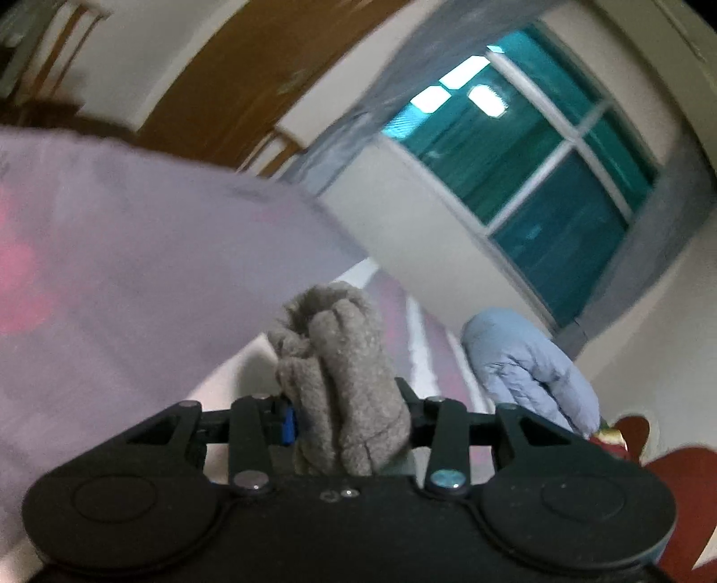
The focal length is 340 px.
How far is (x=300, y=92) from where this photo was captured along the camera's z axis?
1.379 meters

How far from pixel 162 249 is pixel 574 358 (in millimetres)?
2021

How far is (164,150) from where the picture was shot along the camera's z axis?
4.781 ft

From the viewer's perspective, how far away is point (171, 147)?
1.455 metres

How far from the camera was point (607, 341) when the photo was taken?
1662 millimetres

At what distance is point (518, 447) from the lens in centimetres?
6.8

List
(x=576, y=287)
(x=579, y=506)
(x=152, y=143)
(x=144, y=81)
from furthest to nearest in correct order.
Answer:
(x=576, y=287), (x=152, y=143), (x=144, y=81), (x=579, y=506)

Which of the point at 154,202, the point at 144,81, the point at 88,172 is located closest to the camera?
the point at 88,172

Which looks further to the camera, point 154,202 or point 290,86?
point 290,86

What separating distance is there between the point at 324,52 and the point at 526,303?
1700mm

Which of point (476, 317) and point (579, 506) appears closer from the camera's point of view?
point (579, 506)

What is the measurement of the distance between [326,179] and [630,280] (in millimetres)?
1812

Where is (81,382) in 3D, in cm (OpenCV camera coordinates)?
(-13.6, 3.8, 12.4)

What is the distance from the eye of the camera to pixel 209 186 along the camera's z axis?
0.468m

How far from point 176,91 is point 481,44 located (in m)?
1.613

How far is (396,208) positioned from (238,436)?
1.594 metres

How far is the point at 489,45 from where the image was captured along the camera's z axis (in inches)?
47.89

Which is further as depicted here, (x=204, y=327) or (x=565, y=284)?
(x=565, y=284)

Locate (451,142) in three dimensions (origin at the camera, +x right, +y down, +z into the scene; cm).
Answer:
(50.8, -84.3, 153.8)

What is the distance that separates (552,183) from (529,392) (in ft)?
4.288

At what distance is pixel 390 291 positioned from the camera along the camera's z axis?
931mm

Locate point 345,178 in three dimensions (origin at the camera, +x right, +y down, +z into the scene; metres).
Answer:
(-0.037, -0.611, 1.536)

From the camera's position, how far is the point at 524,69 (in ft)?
4.462
